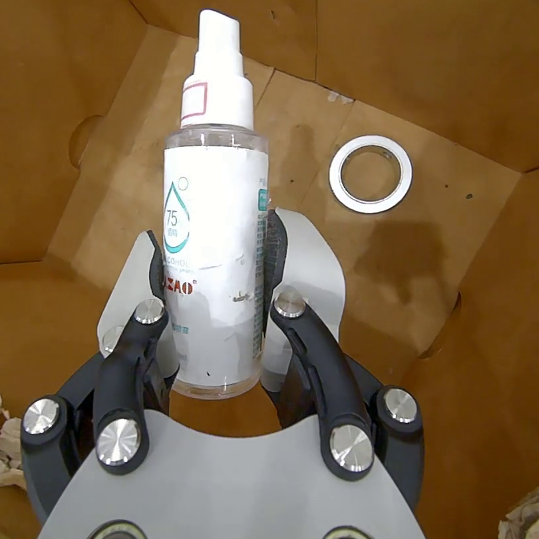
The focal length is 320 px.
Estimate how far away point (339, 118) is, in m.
0.220
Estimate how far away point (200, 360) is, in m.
0.095
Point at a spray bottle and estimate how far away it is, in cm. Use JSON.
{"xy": [215, 160], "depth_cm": 8.7}
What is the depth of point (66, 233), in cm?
26.5
